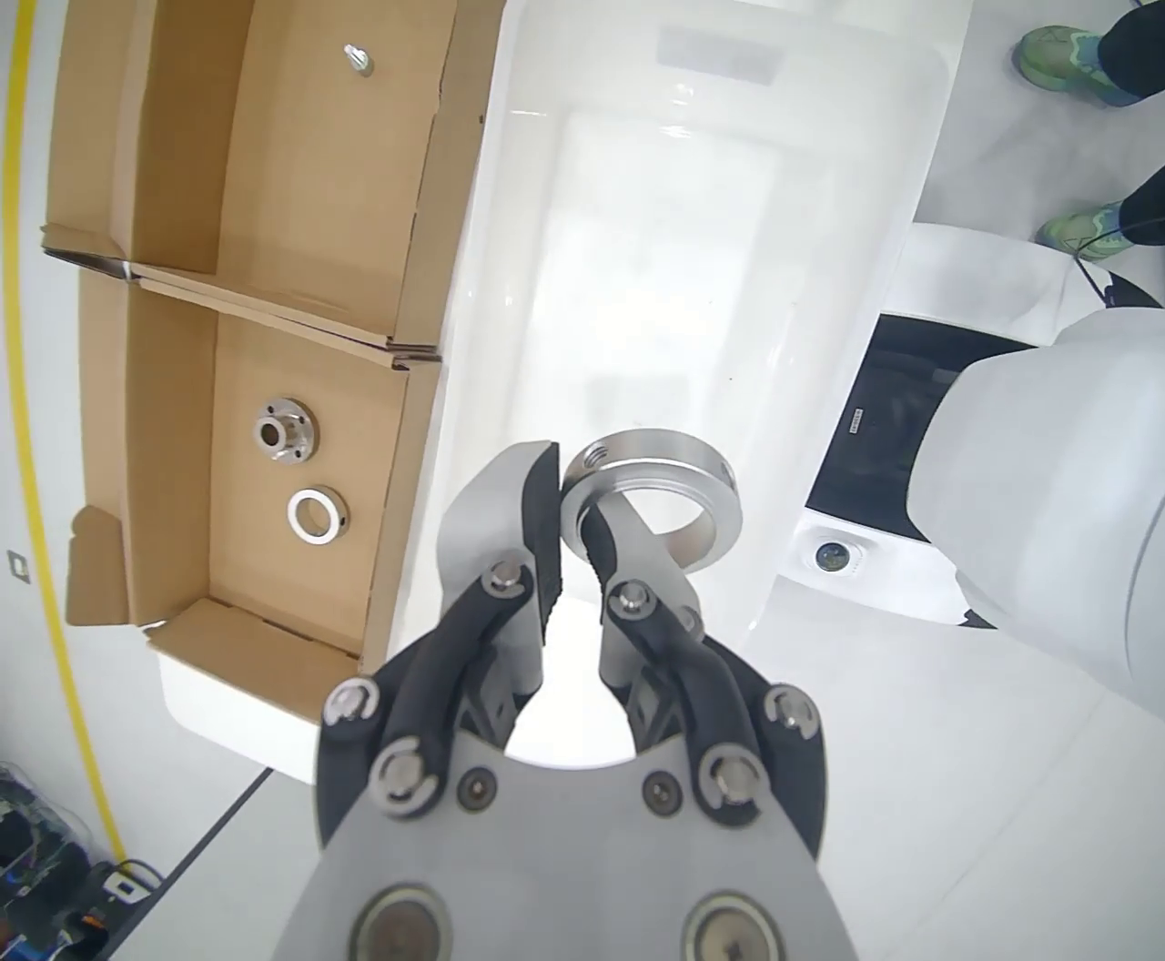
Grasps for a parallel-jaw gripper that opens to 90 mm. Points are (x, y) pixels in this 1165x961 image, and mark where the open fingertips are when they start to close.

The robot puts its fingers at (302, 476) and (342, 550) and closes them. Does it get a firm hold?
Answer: Yes

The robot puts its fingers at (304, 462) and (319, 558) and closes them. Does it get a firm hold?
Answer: Yes

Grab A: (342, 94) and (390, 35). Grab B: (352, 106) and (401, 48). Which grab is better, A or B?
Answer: A

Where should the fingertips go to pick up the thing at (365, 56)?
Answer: [[349, 85], [380, 42]]

